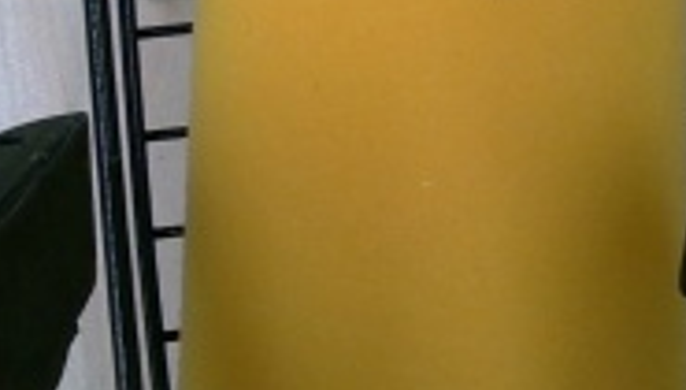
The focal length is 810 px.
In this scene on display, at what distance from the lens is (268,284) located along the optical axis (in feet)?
0.360

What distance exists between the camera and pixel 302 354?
11.0 cm

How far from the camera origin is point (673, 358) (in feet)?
0.371

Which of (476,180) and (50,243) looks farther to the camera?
(476,180)

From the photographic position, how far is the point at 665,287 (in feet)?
0.356

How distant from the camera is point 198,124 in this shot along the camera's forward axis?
0.363 ft

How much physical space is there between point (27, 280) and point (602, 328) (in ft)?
0.243

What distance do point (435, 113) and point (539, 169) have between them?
16 mm

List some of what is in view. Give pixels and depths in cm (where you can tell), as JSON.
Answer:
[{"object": "yellow sponge", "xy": [443, 172], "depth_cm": 11.0}, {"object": "wire rack", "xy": [113, 117]}]

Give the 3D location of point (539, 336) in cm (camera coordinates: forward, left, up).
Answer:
(11.1, -2.6, -1.8)

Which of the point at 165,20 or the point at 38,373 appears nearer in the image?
the point at 38,373

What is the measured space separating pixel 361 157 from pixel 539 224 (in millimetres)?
26

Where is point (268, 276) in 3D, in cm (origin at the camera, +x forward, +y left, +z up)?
(11.0, 1.0, -1.1)

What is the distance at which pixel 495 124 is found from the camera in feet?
0.361

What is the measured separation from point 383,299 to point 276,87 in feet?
0.104

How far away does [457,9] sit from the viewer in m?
0.109

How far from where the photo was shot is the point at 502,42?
0.359ft
